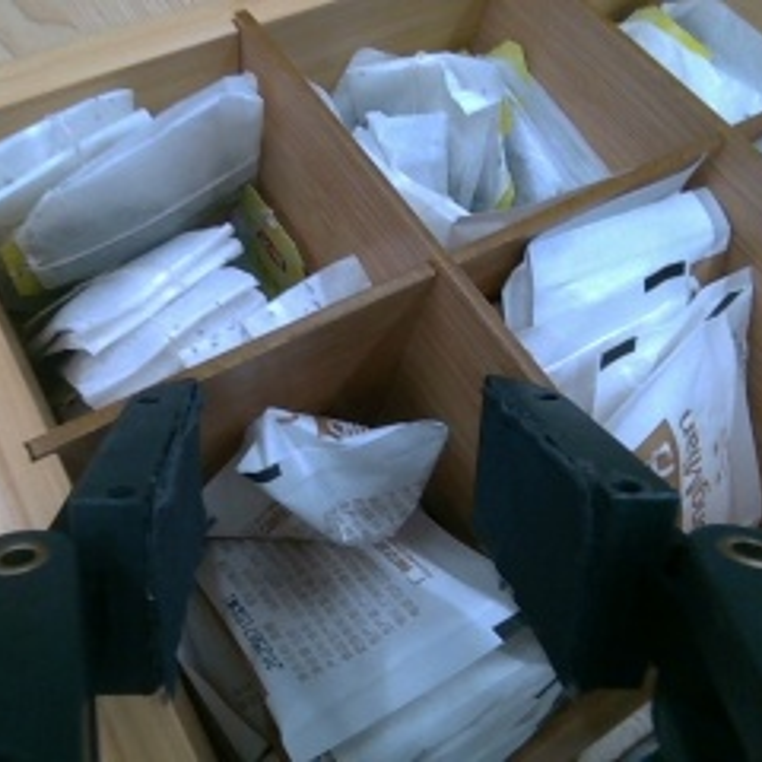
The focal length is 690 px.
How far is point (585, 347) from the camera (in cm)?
12.3
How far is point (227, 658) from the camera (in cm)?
13.3
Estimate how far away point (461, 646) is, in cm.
11.4
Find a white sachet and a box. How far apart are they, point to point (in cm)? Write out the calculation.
White sachet: at (134, 198), depth ≈ 13.8 cm
Box: at (388, 357), depth ≈ 12.9 cm
Difference across the image ≈ 5.9 cm
Depth difference = 13.8 - 12.9 = 0.9 cm
Distance = sqrt(difference across the image^2 + depth difference^2) = sqrt(5.9^2 + 0.9^2) = 6.0 cm
